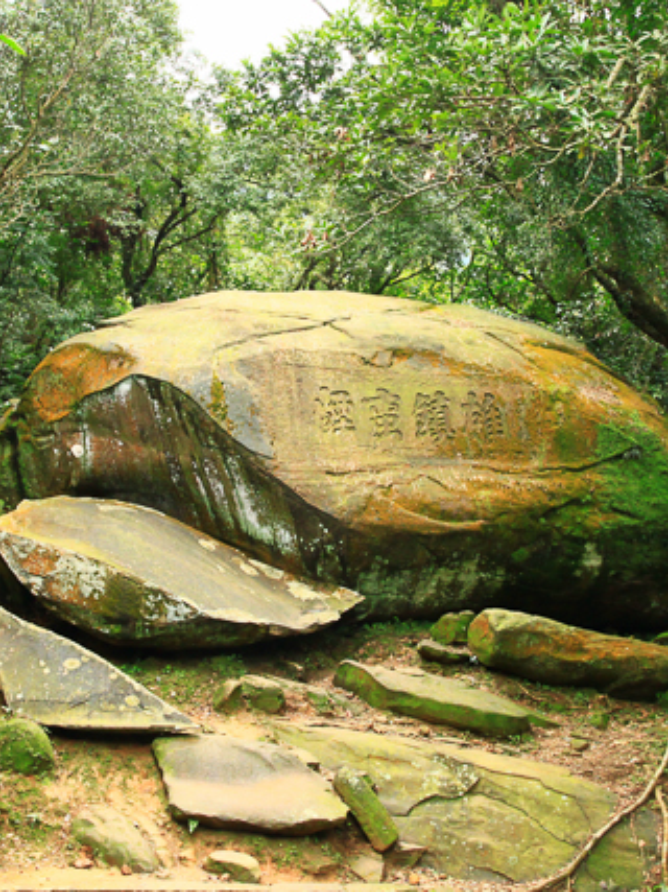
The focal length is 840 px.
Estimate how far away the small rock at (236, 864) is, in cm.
544.9
